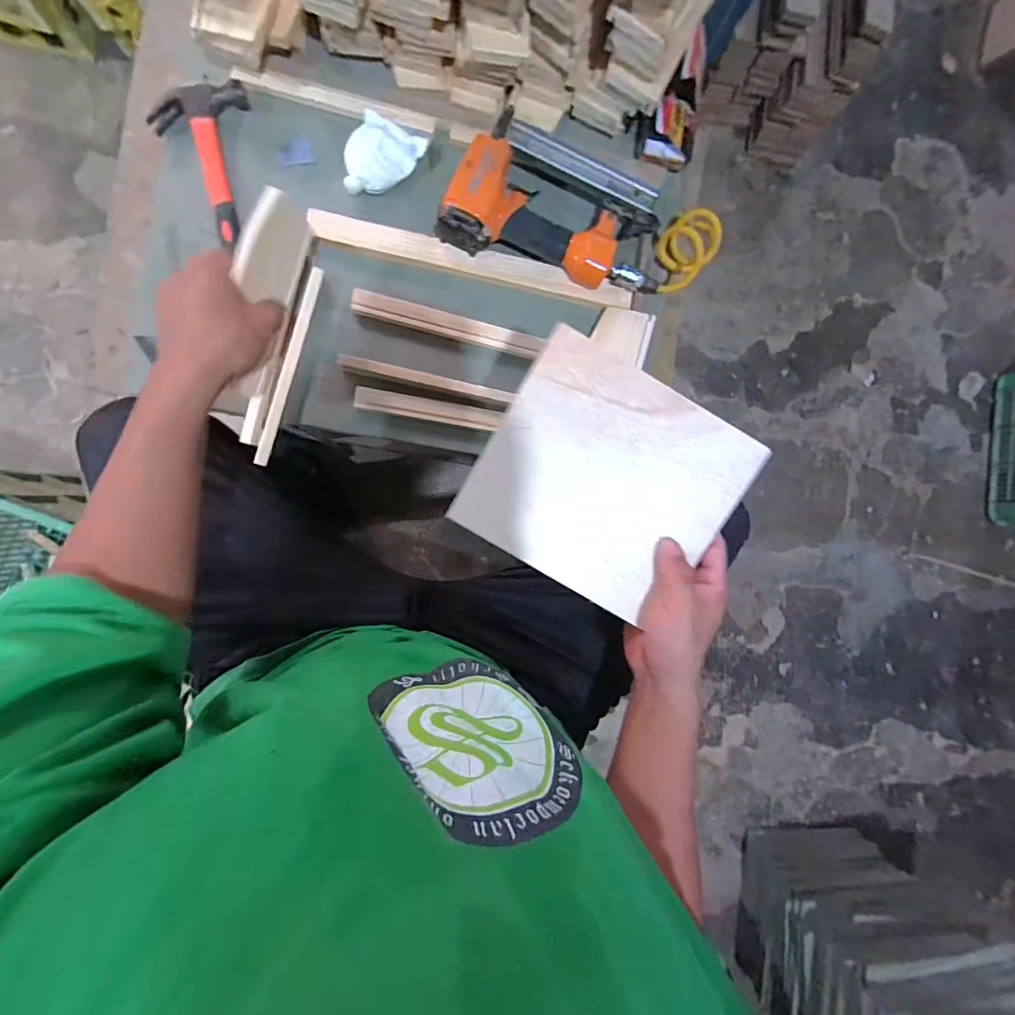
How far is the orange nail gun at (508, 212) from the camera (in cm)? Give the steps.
Edge pixels: (450, 182), (656, 285)
Actual size ≈ 26.8 cm
Apparent size = √((656 − 450)² + (285 − 182)²) = 230 px
Focal length ≈ 450 px
Distance = focal length × actual size / apparent size = 450 × 26.8 / 230 = 52.4 cm
